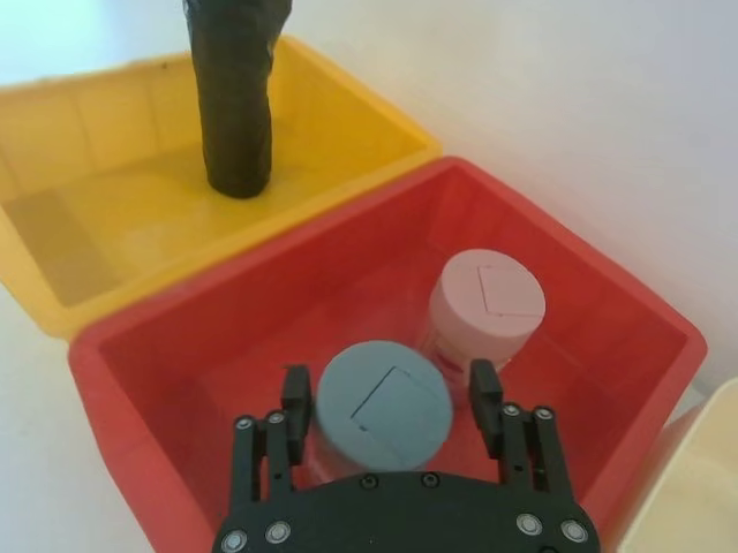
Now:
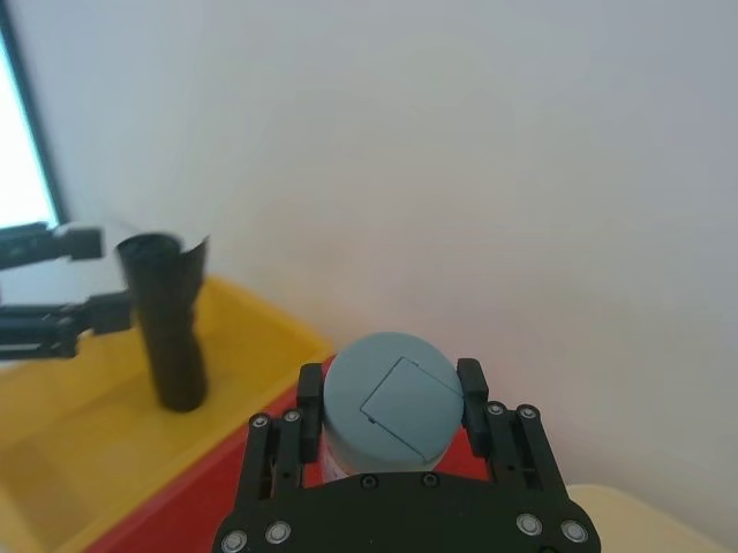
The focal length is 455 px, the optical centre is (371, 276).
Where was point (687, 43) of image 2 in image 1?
out of view
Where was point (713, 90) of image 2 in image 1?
out of view
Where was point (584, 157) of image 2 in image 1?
out of view
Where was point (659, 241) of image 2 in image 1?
out of view
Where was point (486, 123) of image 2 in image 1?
out of view
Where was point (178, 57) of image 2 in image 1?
out of view
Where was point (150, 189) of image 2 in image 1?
out of view
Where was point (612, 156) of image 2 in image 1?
out of view
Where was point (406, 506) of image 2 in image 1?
on the gripper
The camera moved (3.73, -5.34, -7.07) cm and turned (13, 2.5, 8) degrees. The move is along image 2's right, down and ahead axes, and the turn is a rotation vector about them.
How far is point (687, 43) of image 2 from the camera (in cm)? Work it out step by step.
Match in image 1: out of view, so can't triangulate
Depth by eye: about 21.4 cm
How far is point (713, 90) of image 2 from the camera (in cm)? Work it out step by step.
Match in image 1: out of view, so can't triangulate
Depth by eye: about 21.5 cm
